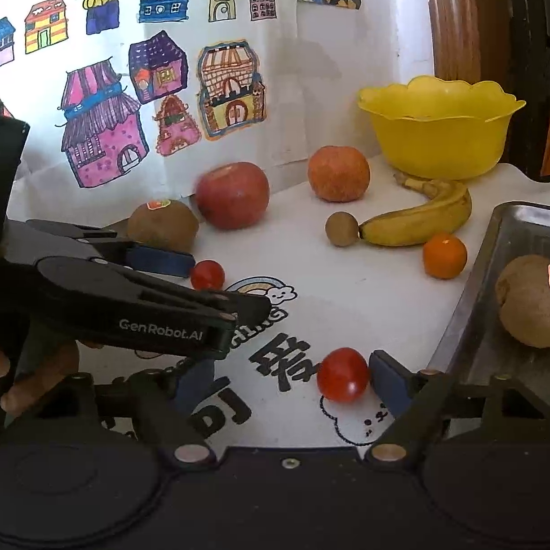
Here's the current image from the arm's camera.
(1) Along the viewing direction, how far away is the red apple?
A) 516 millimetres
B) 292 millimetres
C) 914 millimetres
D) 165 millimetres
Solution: B)
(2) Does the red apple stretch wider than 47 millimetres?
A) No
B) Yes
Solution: B)
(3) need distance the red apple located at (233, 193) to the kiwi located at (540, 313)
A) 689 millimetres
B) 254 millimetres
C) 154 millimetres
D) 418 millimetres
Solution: B)
